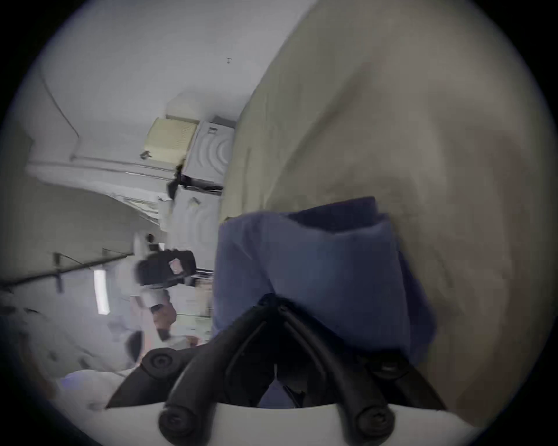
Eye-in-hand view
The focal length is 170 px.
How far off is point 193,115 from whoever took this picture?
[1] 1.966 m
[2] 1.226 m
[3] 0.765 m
2
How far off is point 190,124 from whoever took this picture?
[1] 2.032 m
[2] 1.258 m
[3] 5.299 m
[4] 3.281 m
2
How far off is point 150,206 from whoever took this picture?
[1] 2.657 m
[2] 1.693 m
1
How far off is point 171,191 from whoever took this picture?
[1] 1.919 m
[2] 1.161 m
2
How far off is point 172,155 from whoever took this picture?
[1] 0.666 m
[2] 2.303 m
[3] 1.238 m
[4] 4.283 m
3
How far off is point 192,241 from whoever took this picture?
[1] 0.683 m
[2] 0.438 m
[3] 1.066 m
3
